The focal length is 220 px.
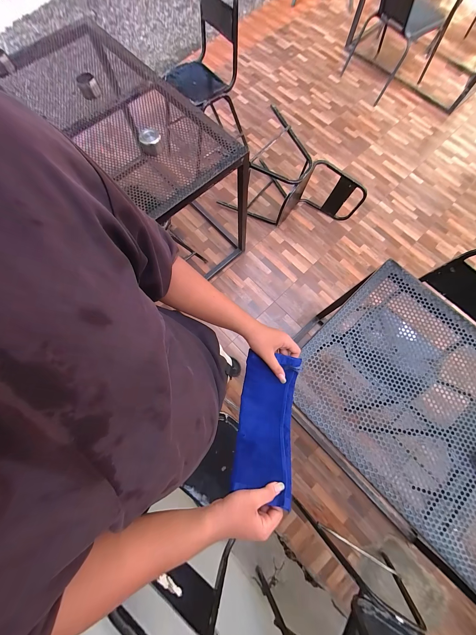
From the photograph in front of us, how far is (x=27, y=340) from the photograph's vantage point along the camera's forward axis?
0.137 metres

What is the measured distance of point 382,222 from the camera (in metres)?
1.632

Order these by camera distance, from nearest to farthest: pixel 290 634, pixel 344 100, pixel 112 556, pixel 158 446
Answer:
pixel 158 446, pixel 112 556, pixel 290 634, pixel 344 100

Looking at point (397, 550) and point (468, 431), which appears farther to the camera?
point (397, 550)

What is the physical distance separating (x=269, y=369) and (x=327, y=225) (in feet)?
4.875

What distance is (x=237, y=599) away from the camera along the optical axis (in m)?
1.015

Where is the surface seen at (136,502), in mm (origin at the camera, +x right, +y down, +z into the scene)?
(-121, 221, 264)

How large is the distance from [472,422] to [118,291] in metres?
0.969

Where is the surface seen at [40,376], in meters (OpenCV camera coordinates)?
(-0.127, 0.038, 0.142)

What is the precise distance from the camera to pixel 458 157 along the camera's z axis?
5.967ft

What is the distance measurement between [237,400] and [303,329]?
1.953 ft

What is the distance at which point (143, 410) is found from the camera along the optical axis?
0.229 m

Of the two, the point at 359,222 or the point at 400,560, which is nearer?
the point at 400,560

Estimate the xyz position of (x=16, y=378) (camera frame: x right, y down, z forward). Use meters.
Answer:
(-0.134, 0.037, 0.133)

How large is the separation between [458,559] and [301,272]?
1337 millimetres

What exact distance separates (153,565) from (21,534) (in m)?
0.260

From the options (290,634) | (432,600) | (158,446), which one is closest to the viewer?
(158,446)

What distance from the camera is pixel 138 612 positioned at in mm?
484

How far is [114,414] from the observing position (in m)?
0.194

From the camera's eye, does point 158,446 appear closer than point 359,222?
Yes

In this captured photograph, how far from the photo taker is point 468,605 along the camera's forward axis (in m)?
1.068

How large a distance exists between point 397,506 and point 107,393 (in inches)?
31.42

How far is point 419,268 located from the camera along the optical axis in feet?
4.895
